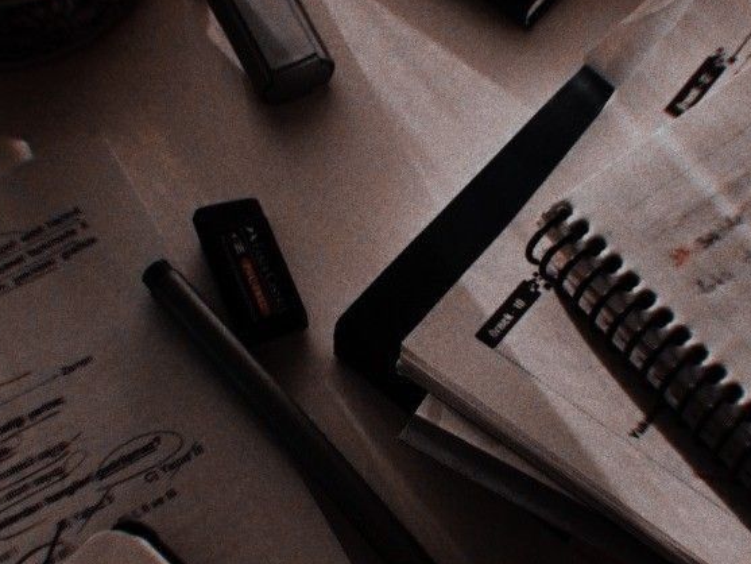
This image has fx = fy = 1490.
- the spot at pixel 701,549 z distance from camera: 315mm.
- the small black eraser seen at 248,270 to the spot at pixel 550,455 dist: 88mm.
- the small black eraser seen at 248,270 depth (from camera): 360mm.
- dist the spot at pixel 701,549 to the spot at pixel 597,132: 104mm.
